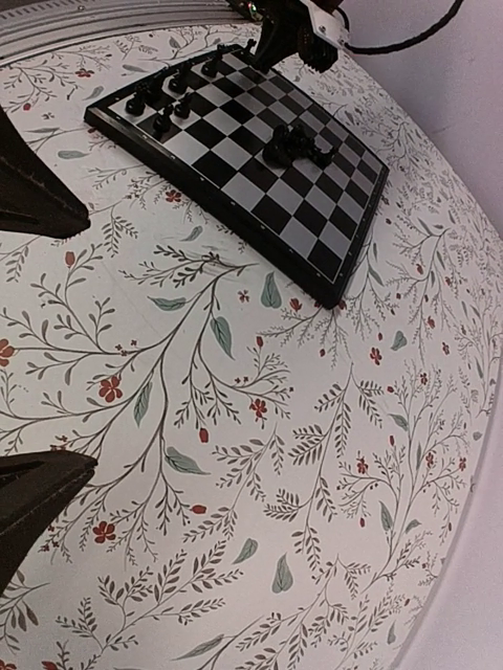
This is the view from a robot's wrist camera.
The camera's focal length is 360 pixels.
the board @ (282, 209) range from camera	0.306 meters
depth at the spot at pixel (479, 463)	0.386 meters
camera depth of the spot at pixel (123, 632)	0.161 meters
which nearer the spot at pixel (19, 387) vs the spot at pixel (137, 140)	The spot at pixel (19, 387)
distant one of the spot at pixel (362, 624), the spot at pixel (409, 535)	The spot at pixel (409, 535)
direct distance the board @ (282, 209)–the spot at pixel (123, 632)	0.351 meters
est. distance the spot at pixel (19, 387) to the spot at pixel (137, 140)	0.211 meters
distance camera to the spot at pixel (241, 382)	0.256 meters
